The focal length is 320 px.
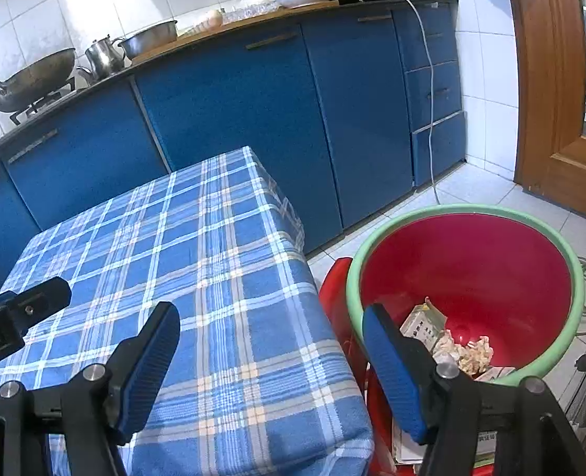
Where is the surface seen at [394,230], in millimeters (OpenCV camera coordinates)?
(120, -8, 367)

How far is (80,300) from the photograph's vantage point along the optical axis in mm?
352

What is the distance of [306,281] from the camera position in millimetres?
294

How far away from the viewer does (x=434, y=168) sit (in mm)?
1278

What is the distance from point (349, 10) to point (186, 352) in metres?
0.978

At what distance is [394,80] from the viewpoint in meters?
0.978

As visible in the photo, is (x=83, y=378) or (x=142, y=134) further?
(x=142, y=134)

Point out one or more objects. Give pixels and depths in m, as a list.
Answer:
- desk (193, 244): 0.389 m
- red plastic stool (337, 291): 0.380 m
- red basin (538, 259): 0.297 m

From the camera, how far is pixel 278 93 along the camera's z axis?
0.805 meters

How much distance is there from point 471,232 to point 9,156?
0.922m

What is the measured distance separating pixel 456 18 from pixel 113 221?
4.669ft

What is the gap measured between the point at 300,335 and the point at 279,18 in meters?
0.781

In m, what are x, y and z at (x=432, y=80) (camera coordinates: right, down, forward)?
(0.558, -0.606, 1.068)

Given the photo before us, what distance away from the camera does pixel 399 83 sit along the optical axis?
3.257ft

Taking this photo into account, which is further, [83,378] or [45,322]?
[45,322]

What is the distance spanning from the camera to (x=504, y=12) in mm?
787

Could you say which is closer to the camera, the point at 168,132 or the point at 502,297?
the point at 502,297

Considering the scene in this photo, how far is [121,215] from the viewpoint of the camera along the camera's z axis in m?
0.526
